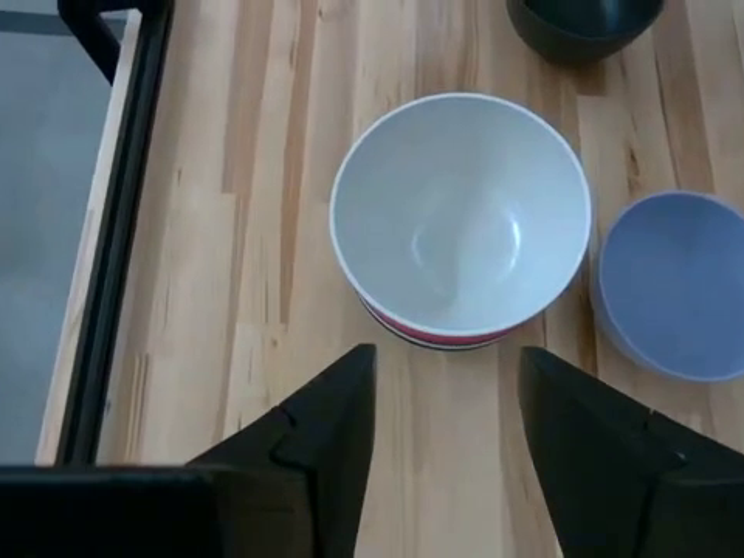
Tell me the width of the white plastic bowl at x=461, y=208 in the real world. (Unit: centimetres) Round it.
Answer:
~15 centimetres
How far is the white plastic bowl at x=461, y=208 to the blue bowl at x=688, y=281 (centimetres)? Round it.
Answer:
~23 centimetres
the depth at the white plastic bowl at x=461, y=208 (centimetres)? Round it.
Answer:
~34 centimetres
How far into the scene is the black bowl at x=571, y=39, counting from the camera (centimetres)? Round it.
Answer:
~44 centimetres
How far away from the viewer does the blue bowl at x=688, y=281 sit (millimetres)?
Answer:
~433 millimetres
